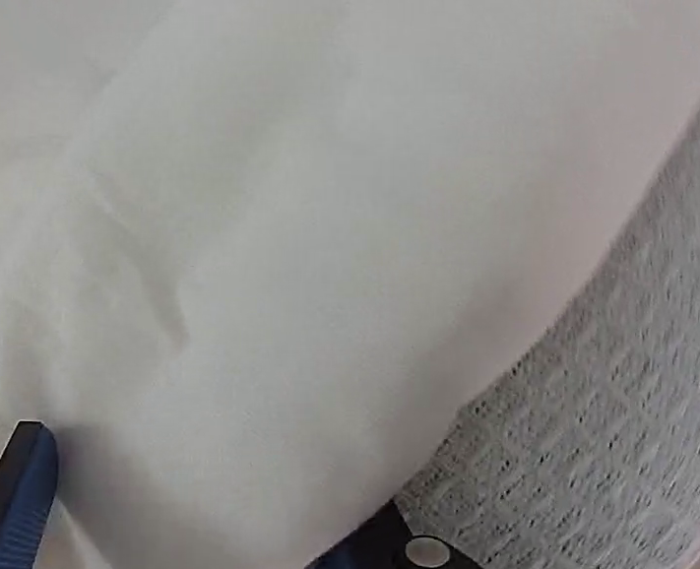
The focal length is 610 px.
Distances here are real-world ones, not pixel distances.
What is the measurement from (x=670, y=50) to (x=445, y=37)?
54 mm

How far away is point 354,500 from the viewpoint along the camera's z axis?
3.79 inches

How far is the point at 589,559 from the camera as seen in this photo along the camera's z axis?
0.327 feet

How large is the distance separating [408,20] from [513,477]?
9.4cm

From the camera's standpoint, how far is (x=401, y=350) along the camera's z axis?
0.107 metres

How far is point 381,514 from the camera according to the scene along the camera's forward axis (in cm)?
8.9

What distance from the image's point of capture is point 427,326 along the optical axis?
10.9cm

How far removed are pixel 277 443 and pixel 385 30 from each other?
8.6cm

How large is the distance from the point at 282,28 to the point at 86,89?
0.079 m

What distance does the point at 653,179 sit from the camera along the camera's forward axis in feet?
0.384

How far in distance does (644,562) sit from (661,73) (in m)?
0.097

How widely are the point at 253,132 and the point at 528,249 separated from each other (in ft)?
0.197

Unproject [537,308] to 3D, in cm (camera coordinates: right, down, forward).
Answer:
(3.7, 0.5, 11.6)

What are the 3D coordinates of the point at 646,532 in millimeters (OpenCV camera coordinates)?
(58, 44, 97)

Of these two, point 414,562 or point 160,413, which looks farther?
point 160,413

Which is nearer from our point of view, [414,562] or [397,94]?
[414,562]

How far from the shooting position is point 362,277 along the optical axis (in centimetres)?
11.0

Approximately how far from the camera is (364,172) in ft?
0.377

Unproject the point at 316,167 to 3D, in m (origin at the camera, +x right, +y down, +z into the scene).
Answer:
(-0.006, -0.023, 0.117)

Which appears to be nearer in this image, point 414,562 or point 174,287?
point 414,562

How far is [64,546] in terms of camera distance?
102 millimetres
